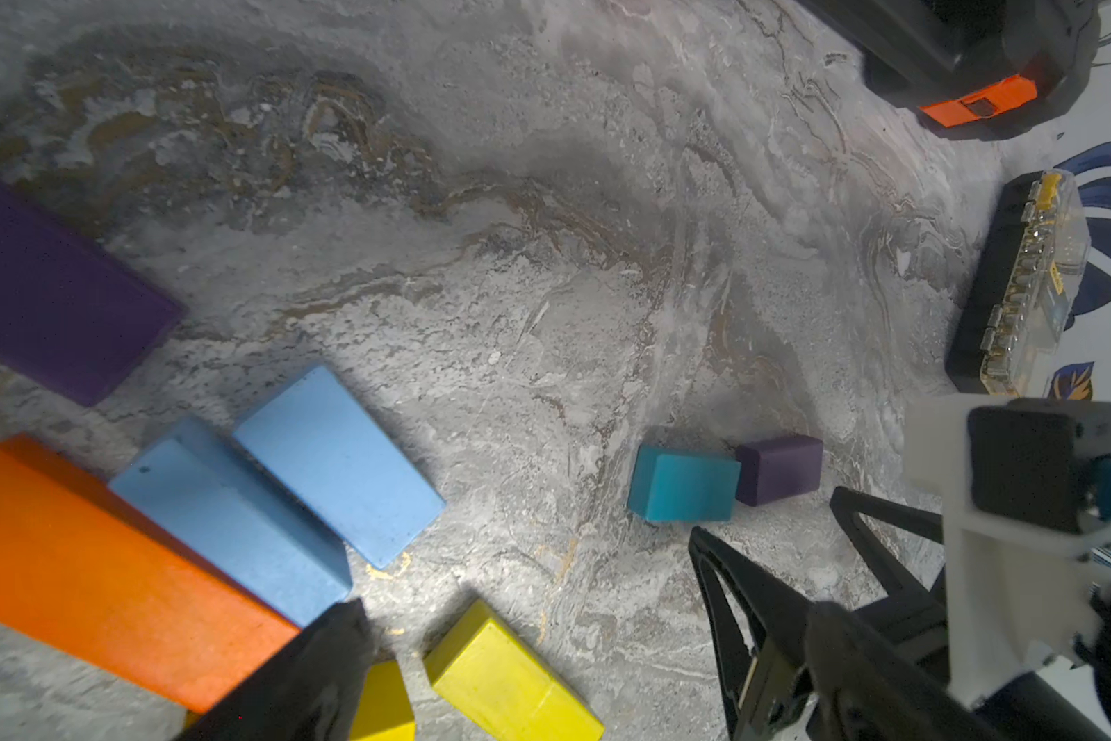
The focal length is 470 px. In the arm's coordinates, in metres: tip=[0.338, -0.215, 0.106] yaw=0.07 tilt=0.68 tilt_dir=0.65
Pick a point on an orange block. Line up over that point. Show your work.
Orange block: pixel (75, 572)
Going straight down, the gripper lands at: (446, 487)
Offset right in the picture ≈ -0.093 m
Offset up in the picture ≈ 0.004 m
Picture right, in the arm's axes = (cos(yaw), sin(yaw)) = (cos(0.07), sin(0.07)) = (0.998, 0.070)
Picture up, in the arm's axes = (-sin(yaw), cos(yaw)) = (-0.070, 0.998)
Move = offset right · picture right + offset up · picture up = -0.093 · (0.998, 0.070) + 0.004 · (-0.070, 0.998) = (-0.093, -0.003) m
Goal = tip + move = (0.338, -0.215) + (-0.093, -0.003) = (0.245, -0.218) m
Distance to move = √((-0.093)² + (-0.003)²) = 0.093 m
Already lined up (within 0.02 m)? 0.093 ≥ 0.02, so no
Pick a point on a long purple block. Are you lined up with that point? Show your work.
Long purple block: pixel (39, 290)
Going straight down, the gripper lands at: (446, 487)
Offset right in the picture ≈ -0.093 m
Offset up in the picture ≈ 0.067 m
Picture right, in the arm's axes = (cos(yaw), sin(yaw)) = (cos(0.07), sin(0.07)) = (0.998, 0.070)
Picture up, in the arm's axes = (-sin(yaw), cos(yaw)) = (-0.070, 0.998)
Move = offset right · picture right + offset up · picture up = -0.093 · (0.998, 0.070) + 0.067 · (-0.070, 0.998) = (-0.098, 0.060) m
Goal = tip + move = (0.338, -0.215) + (-0.098, 0.060) = (0.240, -0.155) m
Distance to move = √((-0.098)² + 0.060²) = 0.115 m
Lined up (within 0.02 m)? 0.115 ≥ 0.02, so no
